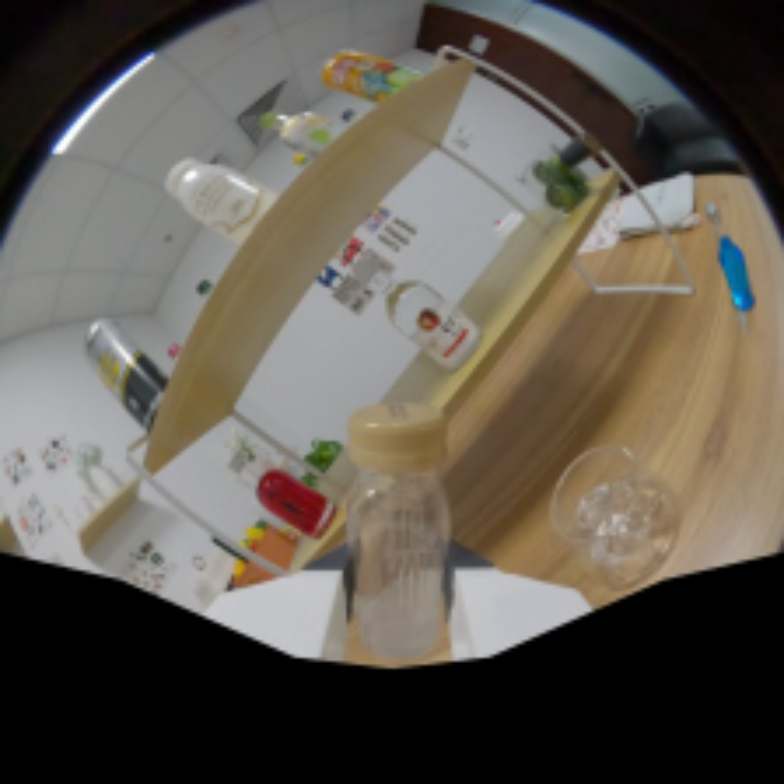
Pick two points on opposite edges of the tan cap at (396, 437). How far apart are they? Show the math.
Actual span: about 2.9 cm
Endpoints: (348, 437), (446, 437)
Apparent span = 446 - 348 = 98 px
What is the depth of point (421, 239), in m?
1.861
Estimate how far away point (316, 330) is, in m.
1.981
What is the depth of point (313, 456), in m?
1.430
